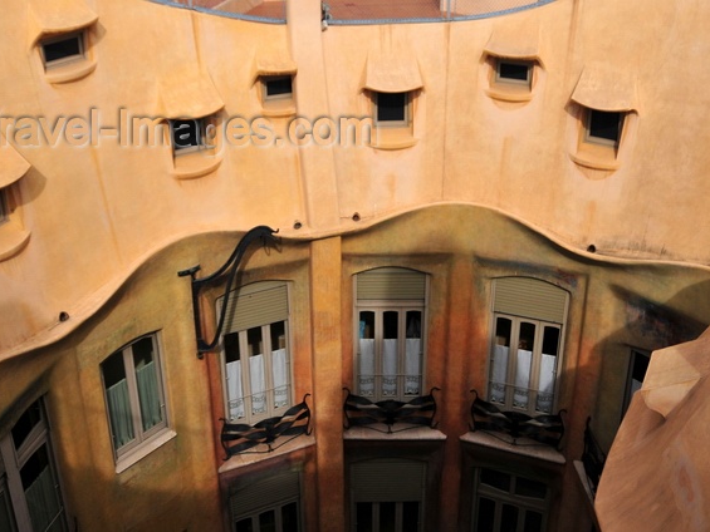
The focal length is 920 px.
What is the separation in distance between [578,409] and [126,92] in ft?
41.5

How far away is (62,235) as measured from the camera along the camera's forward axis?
16.4 meters

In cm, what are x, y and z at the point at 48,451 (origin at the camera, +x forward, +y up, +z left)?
(1723, -349, 578)

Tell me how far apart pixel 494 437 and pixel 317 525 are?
5267 millimetres

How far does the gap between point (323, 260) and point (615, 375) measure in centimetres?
712

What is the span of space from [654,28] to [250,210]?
9022 mm

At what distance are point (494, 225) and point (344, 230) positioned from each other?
11.3 feet

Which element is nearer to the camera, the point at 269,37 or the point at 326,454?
the point at 269,37

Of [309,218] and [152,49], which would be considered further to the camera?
[309,218]

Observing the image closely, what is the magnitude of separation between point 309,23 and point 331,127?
2.39m

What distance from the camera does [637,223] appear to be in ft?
64.3

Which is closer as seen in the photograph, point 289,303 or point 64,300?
point 64,300

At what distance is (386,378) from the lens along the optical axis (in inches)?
933

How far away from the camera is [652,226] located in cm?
1937

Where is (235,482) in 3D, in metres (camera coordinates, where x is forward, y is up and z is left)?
(22.32, -5.27, 2.90)

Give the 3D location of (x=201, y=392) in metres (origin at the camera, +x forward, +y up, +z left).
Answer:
(20.65, -2.84, 3.45)

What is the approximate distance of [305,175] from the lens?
20263 millimetres

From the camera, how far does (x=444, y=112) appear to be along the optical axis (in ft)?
68.4

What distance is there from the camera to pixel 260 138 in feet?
65.0

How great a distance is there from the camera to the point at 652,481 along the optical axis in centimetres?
1312

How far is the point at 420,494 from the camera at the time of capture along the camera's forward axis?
25.4 metres
